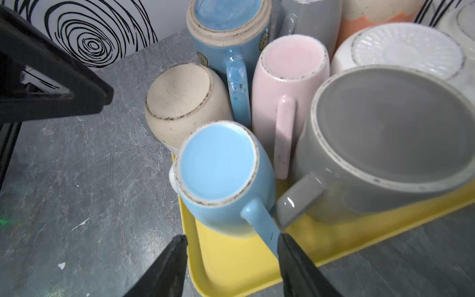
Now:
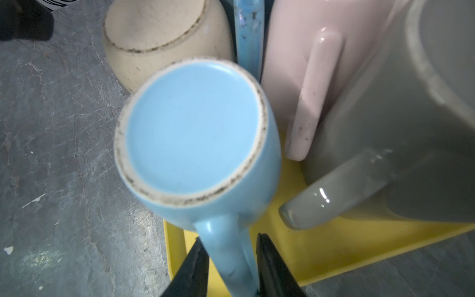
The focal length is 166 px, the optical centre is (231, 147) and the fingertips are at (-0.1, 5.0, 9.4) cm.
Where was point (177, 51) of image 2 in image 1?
[196, 116]
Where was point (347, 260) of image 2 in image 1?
[323, 257]
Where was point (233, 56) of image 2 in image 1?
[231, 111]
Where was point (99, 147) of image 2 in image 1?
[130, 178]
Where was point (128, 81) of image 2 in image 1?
[163, 136]
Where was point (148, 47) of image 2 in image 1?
[177, 116]
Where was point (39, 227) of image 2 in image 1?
[85, 245]
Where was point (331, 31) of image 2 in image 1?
[288, 97]
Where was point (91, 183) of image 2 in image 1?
[124, 207]
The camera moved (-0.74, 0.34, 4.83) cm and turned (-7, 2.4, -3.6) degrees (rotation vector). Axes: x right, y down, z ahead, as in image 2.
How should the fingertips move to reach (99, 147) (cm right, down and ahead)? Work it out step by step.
Same point in image 1: (130, 178)
Lens distortion: small
With the camera's turn undone = (130, 178) rotated by (7, -2.4, 3.6) degrees = (120, 151)
Shift in x = 120 − 99 = 21 px
Pixels from centre = 120 − 231 = -111 px
Depth = (focal length × move right − pixels from centre × move ahead) / shift = (166 × (-0.74) − (-111) × 4.83) / 21 = (-122.84 − (-536.13)) / 21 = 413.29 / 21 = 19.7 cm
Right of the camera = (x − centre x) × depth / focal length = (99 − 231) × 19.7 / 166 = -15.7 cm
Down from the camera = (y − centre y) × depth / focal length = (147 − 147) × 19.7 / 166 = 0.0 cm
Offset = (right, down, depth) − fingertips = (-15.7, 0.0, 19.7) − (-0.1, 5.0, 9.4) = (-15.6, -5.0, 10.3) cm
Would the fingertips close on that exact spot? no
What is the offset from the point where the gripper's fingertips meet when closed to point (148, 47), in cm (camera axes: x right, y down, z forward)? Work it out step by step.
Same point in image 1: (177, 116)
Lens distortion: small, but non-square pixels can throw off triangulation
Estimated depth ≈ 9.0 cm
Right of the camera ≈ -4.6 cm
Down from the camera ≈ -5.1 cm
Offset = (right, down, depth) − fingertips = (-4.6, -5.1, 9.0) − (-0.1, 5.0, 9.4) = (-4.5, -10.1, -0.4) cm
Would the fingertips close on that exact spot? no
